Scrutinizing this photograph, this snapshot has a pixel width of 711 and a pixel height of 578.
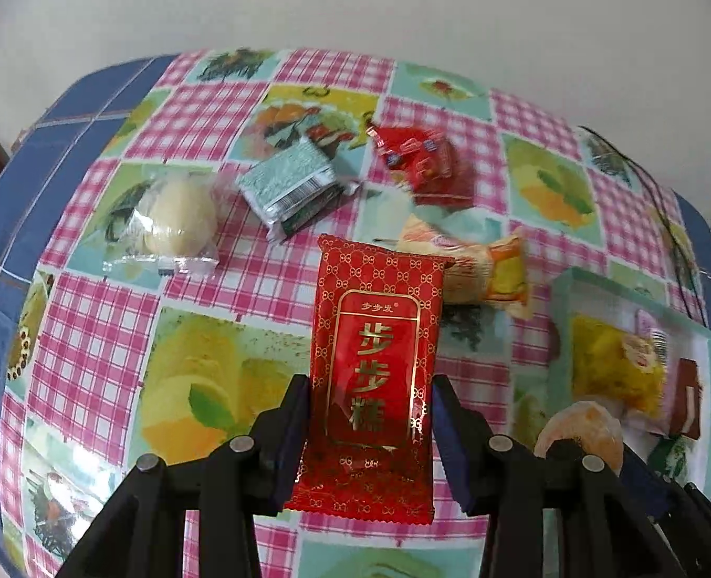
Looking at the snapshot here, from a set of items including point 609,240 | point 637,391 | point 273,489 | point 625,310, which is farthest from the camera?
point 609,240

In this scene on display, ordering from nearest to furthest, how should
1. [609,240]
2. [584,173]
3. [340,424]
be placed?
[340,424] → [609,240] → [584,173]

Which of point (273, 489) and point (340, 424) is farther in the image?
point (340, 424)

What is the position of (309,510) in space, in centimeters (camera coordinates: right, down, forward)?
(-1.9, 8.5, 10.2)

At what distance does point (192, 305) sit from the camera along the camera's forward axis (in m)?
0.197

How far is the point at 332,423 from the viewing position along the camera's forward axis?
114 mm

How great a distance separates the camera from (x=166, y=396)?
172mm

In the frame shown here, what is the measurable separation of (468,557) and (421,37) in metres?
0.498

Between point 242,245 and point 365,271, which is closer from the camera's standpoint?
point 365,271

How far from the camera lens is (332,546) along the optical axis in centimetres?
14.5

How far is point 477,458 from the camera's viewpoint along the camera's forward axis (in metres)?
0.070

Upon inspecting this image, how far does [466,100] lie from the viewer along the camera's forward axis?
0.303 meters

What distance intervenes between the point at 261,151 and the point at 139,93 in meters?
0.245

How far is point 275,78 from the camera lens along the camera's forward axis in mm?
291

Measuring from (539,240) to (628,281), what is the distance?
12.4cm

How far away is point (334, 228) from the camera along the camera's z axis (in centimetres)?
22.9

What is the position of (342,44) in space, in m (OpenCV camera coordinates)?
(-0.020, -0.303, 0.316)

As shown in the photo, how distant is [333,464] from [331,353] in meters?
0.043

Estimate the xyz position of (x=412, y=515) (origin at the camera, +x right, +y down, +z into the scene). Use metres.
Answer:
(0.021, 0.087, 0.101)

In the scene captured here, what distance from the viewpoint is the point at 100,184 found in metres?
0.230

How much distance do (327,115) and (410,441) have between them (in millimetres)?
276

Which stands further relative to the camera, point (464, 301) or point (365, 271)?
point (464, 301)
